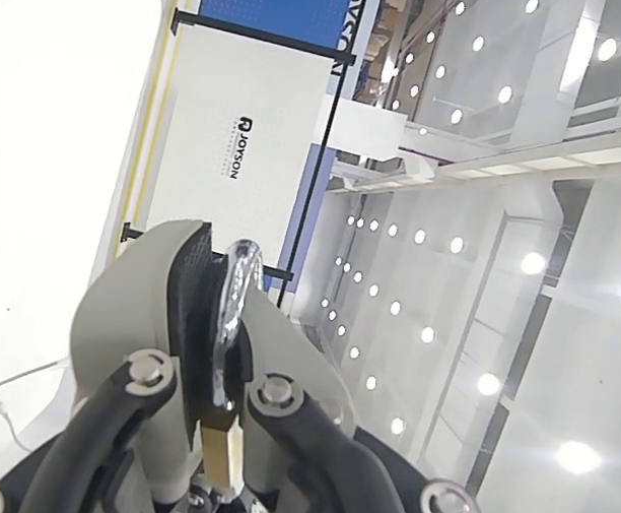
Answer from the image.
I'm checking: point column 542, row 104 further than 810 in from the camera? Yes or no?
no
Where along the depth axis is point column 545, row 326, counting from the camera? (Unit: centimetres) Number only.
977.5
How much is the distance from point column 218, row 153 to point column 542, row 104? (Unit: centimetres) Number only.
831.4
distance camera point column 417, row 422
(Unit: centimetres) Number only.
1126.9
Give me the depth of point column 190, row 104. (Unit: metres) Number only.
3.119
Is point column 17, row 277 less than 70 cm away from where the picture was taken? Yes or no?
yes
